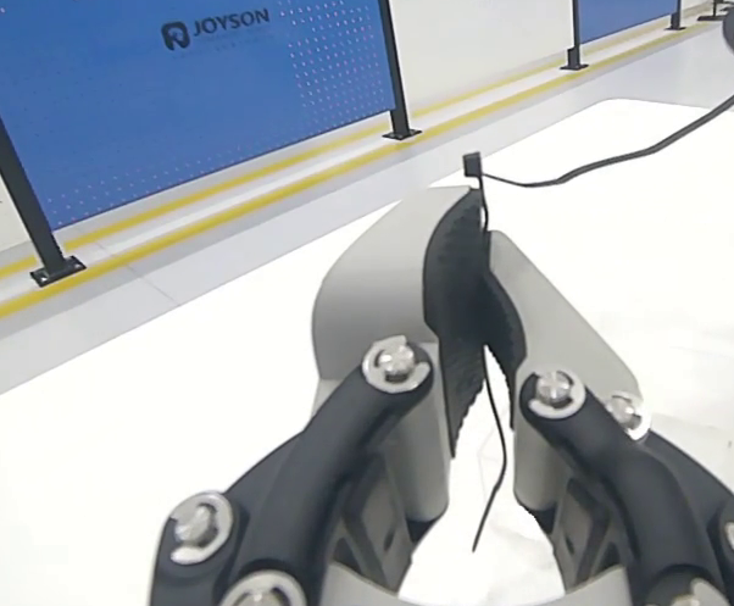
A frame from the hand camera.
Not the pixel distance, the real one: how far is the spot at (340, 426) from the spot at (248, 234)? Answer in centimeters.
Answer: 205.3 cm
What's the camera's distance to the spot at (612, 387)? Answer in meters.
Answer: 0.090 m
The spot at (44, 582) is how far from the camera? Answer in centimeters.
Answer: 28.5 cm
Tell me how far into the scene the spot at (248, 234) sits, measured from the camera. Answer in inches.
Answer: 82.1 in
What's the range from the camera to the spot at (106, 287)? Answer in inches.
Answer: 76.9 in
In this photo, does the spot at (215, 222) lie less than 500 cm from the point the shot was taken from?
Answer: yes
